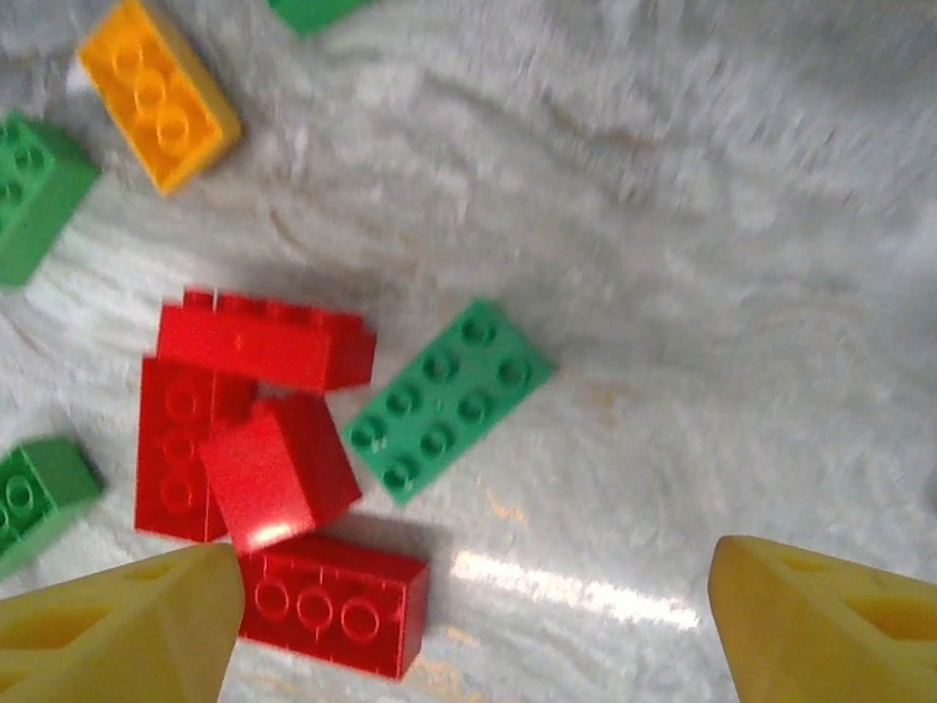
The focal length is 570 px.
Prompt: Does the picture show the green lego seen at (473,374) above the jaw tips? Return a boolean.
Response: True.

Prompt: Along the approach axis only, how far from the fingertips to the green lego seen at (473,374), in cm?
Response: 8.3 centimetres.

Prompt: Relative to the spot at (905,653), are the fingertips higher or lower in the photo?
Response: Higher.

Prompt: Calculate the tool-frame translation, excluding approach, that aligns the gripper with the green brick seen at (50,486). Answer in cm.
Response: Left: 15.9 centimetres, down: 6.5 centimetres.

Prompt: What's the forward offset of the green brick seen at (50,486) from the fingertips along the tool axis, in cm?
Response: 10.3 centimetres.

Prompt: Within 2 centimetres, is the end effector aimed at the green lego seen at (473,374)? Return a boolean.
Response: True

